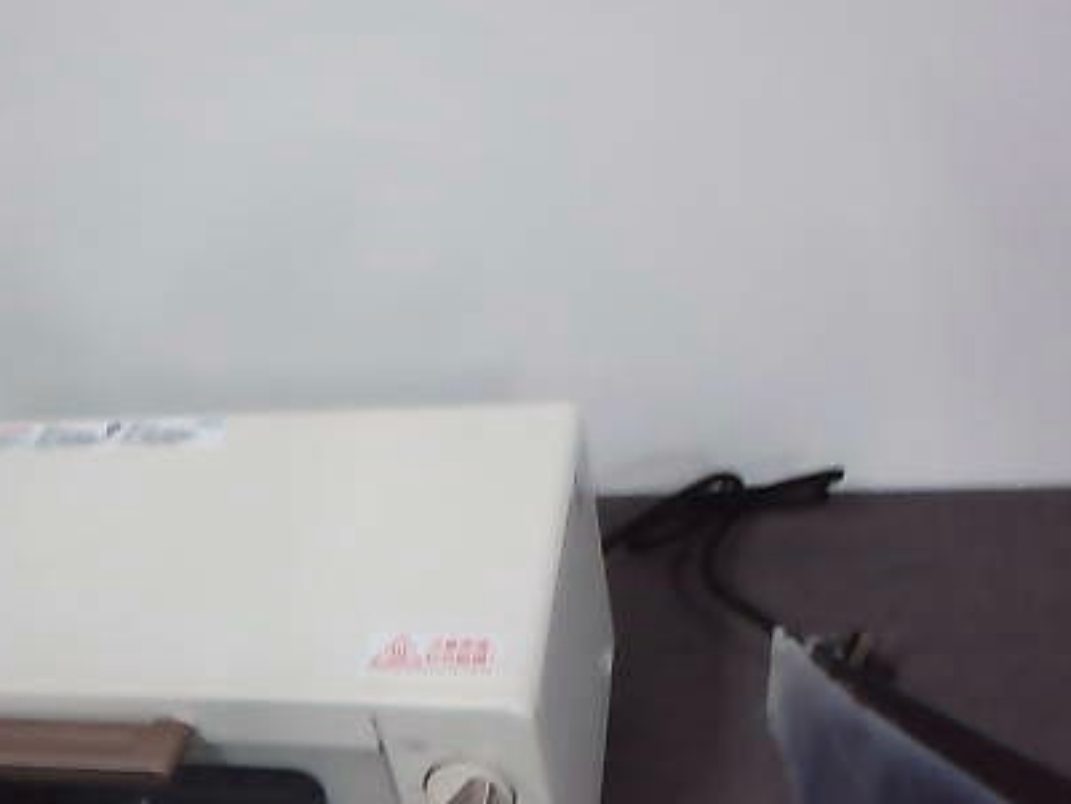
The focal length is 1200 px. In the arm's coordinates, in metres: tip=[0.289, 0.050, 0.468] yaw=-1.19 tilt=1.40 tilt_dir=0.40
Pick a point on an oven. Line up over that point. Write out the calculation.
Oven: pixel (252, 551)
Going straight down, the gripper lands: below the picture
Offset right in the picture ≈ -0.089 m
Offset up in the picture ≈ 0.350 m
Picture right, in the arm's axes = (cos(yaw), sin(yaw)) = (cos(-1.19), sin(-1.19)) = (0.372, -0.928)
Picture up, in the arm's axes = (-sin(yaw), cos(yaw)) = (0.928, 0.372)
Move = offset right × picture right + offset up × picture up = -0.089 × (0.372, -0.928) + 0.350 × (0.928, 0.372) = (0.292, 0.213) m
Goal = tip + move = (0.289, 0.050) + (0.292, 0.213) = (0.581, 0.263) m
Distance to move = √(0.292² + 0.213²) = 0.361 m
Lined up before moving (within 0.02 m)? 0.361 ≥ 0.02, so no
